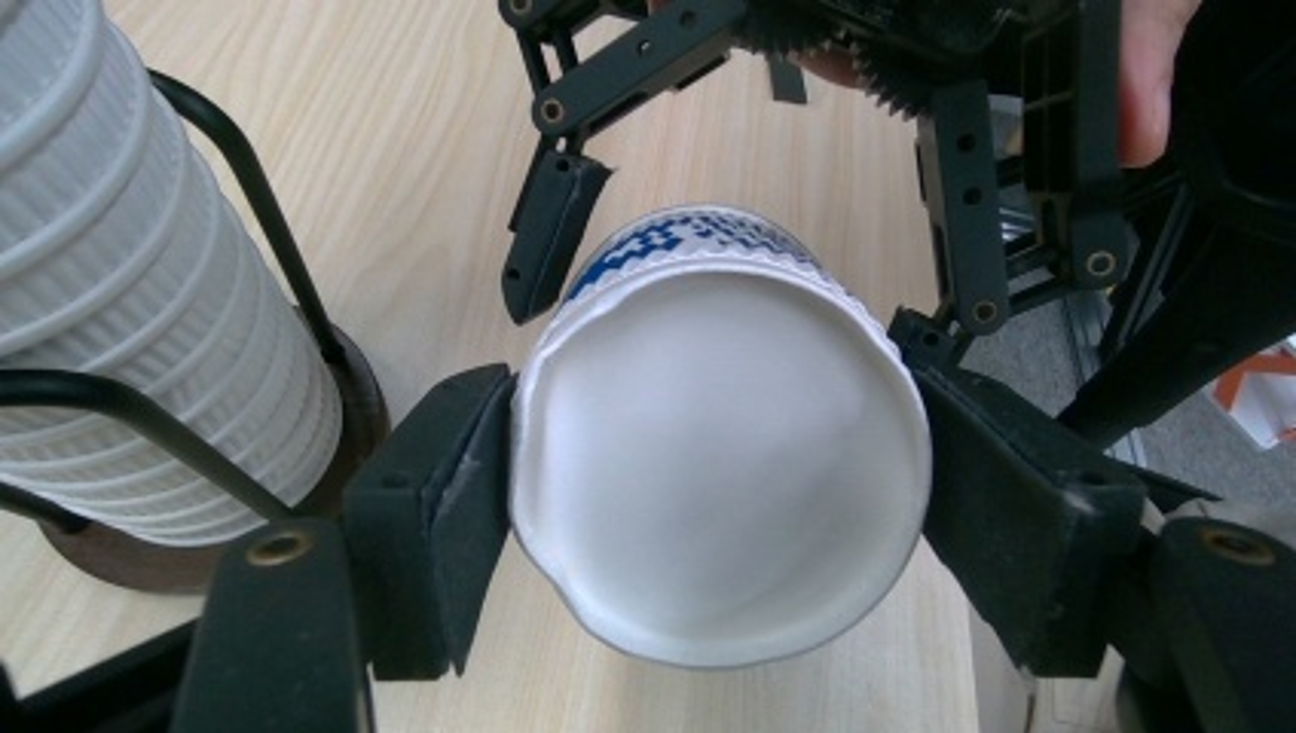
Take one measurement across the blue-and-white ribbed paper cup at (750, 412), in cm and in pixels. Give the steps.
Actual size ~ 5.4 cm
Endpoints: (566, 597), (860, 303)
Size in the image = sqrt((860 - 566)**2 + (597 - 303)**2) = 416 px
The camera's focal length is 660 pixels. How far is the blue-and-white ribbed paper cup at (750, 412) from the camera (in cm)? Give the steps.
Distance from the camera = focal length * actual size / size in the image = 660 * 5.4 / 416 = 8.6 cm
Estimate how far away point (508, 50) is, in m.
0.360
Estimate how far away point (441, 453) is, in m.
0.075
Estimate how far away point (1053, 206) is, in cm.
13.0
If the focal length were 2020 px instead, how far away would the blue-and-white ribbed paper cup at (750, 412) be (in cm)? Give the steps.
Distance from the camera = focal length * actual size / size in the image = 2020 * 5.4 / 416 = 26.2 cm
